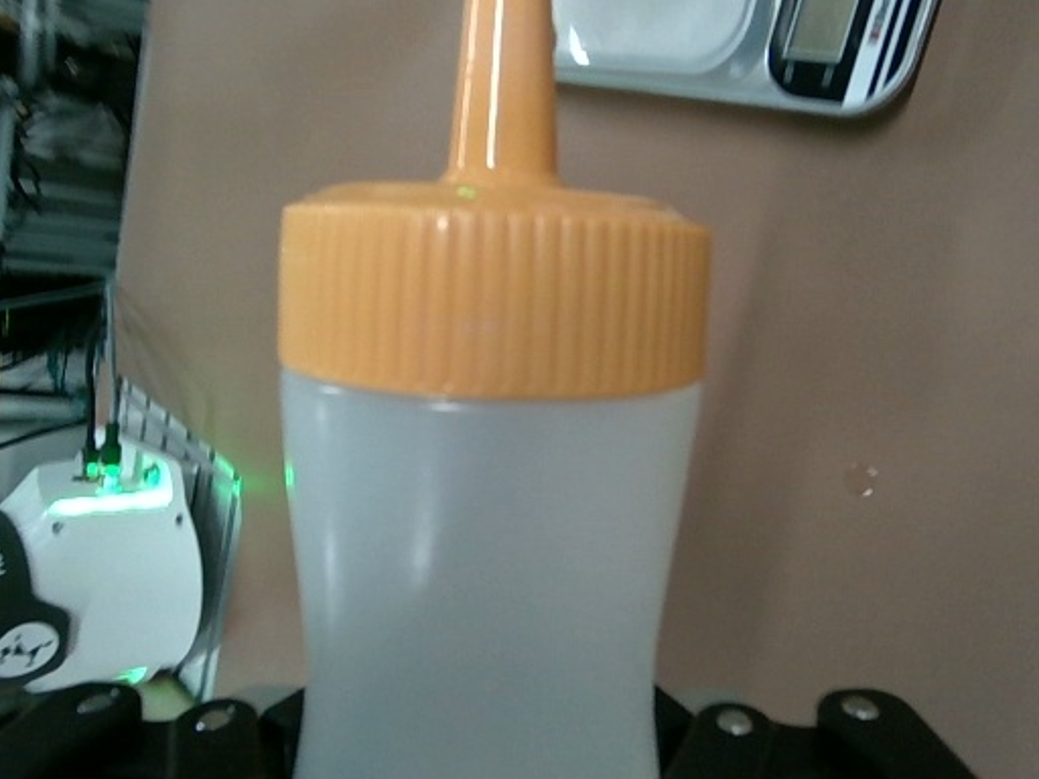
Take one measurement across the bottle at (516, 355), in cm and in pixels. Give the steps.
Physical size ≈ 4.7 cm
Opposite edges: (281, 355), (705, 355)
Size in the image = 705 - 281 = 424 px
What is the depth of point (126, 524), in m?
0.551
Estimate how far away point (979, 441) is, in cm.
25.7
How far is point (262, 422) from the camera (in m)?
0.541
